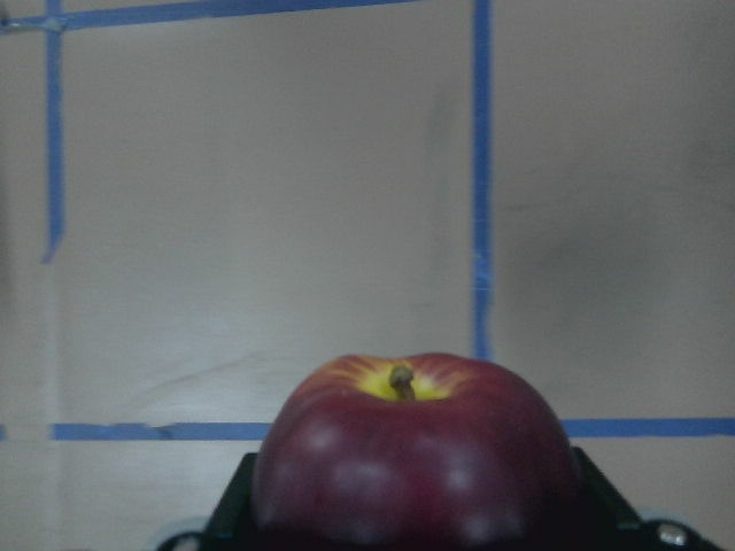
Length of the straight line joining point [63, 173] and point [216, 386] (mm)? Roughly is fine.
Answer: The segment joining point [63, 173] and point [216, 386] has a length of 151 mm.
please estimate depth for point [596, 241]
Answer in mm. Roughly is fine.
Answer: From the lens, point [596, 241] is about 283 mm away.
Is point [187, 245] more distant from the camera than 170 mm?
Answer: Yes.
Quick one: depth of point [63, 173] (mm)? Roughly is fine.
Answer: Measured from the camera, point [63, 173] is 308 mm away.
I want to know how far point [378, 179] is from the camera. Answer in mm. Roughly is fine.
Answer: Point [378, 179] sits 292 mm from the camera.
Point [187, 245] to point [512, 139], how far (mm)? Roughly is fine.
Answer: The distance of point [187, 245] from point [512, 139] is about 188 mm.
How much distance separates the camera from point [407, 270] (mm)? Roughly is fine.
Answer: The distance between the lens and point [407, 270] is 292 mm.
